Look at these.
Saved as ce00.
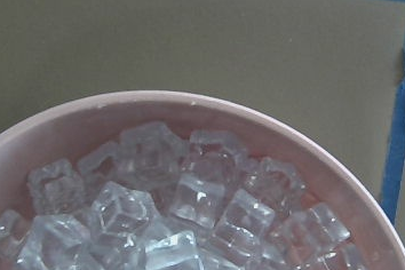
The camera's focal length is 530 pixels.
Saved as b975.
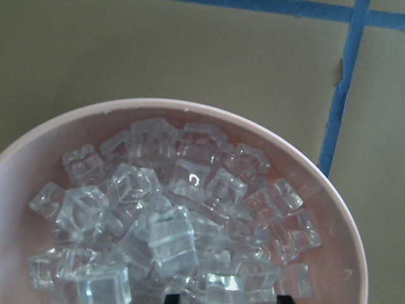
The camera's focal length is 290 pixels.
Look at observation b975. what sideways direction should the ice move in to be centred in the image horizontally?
right

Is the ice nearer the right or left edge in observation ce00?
left

